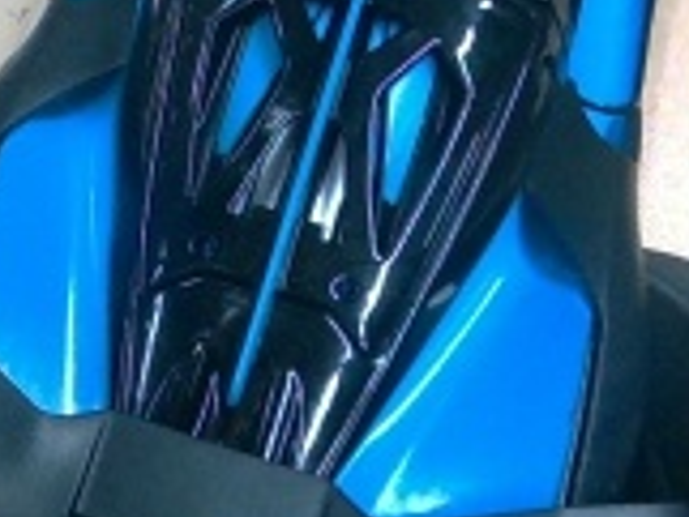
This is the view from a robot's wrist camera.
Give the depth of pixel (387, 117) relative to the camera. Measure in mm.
approx. 74 mm
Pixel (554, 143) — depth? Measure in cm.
approx. 8.0 cm
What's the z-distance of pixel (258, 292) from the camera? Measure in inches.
approx. 2.7 in
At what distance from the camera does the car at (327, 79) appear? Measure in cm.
approx. 7.5 cm
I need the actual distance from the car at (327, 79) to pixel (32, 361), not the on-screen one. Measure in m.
approx. 0.032 m
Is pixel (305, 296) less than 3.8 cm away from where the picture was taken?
no
